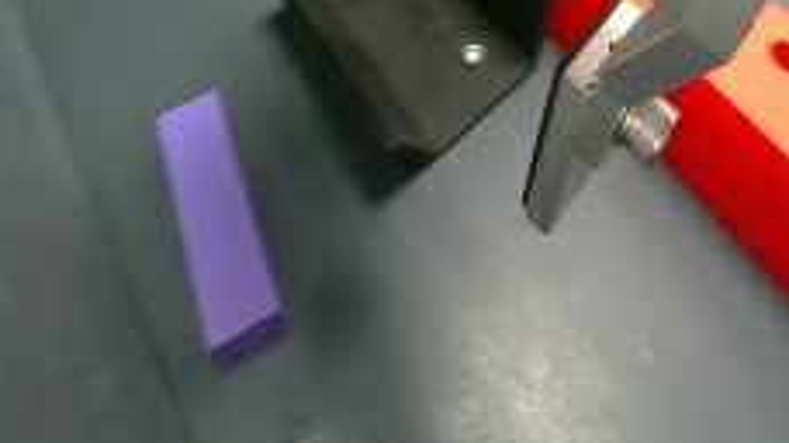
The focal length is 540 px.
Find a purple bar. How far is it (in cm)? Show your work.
Location: (237, 299)
Endpoints: (182, 236), (253, 219)
Apparent span = √((253 - 182)² + (236 - 219)²) = 73 px
Real span ≈ 3.2 cm
Distance = focal length × real span / apparent span = 540 × 3.2 / 73 = 23.7 cm
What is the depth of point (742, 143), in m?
0.239
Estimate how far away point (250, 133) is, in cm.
29.1
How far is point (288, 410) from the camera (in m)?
0.231
